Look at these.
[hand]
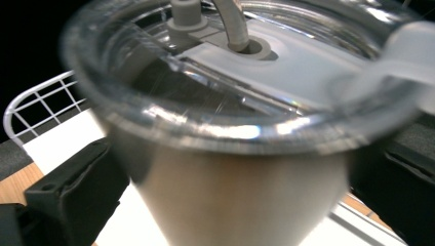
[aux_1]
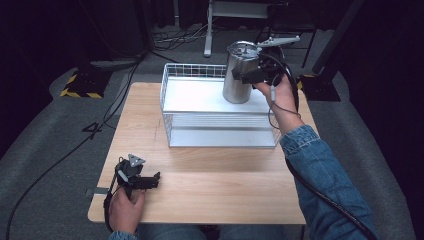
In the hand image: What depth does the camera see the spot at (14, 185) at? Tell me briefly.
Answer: Estimated at 41.9 centimeters.
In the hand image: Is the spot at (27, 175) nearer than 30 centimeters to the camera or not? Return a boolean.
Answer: false
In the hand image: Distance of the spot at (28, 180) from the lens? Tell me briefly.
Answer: 42.5 centimeters from the camera.
